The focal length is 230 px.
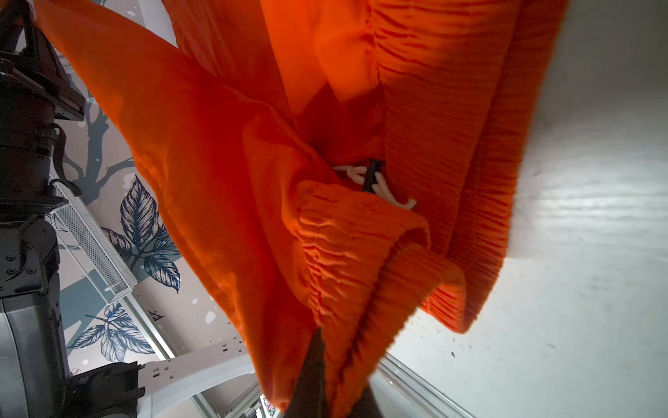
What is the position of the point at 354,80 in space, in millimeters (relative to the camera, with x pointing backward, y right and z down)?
(-117, 11, -58)

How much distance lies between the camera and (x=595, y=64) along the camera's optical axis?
70 mm

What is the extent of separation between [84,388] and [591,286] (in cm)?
54.6

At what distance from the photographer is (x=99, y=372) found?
0.353 meters

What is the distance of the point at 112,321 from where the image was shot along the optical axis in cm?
63.0

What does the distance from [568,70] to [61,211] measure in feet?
2.851

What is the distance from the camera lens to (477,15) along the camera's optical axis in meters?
0.075

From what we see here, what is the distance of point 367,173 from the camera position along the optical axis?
14.1cm

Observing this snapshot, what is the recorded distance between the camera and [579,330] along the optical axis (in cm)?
11.0

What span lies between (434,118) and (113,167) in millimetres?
840

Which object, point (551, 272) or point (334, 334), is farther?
point (551, 272)

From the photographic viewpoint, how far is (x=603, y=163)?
7.8cm

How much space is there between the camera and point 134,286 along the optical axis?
2.142 ft

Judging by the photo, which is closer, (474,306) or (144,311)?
(474,306)

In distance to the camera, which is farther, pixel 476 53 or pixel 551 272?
pixel 551 272

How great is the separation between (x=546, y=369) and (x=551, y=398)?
24 mm

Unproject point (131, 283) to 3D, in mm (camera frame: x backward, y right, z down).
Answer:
(-600, -517, 188)

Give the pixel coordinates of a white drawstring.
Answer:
(387, 194)
